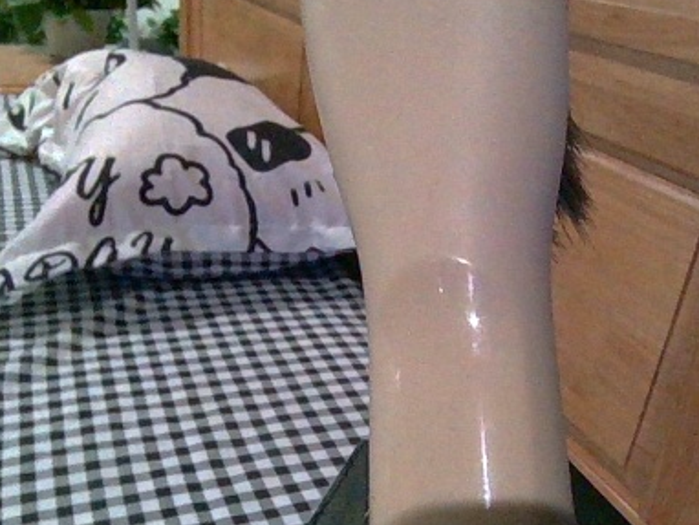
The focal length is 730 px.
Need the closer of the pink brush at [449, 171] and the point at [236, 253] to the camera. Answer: pink brush at [449, 171]
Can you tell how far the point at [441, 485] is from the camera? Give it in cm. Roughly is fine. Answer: 7
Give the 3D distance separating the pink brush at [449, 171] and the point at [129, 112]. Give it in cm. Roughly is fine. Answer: 76
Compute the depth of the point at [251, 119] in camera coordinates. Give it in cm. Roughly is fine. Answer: 83
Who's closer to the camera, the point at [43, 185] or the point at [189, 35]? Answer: point at [43, 185]
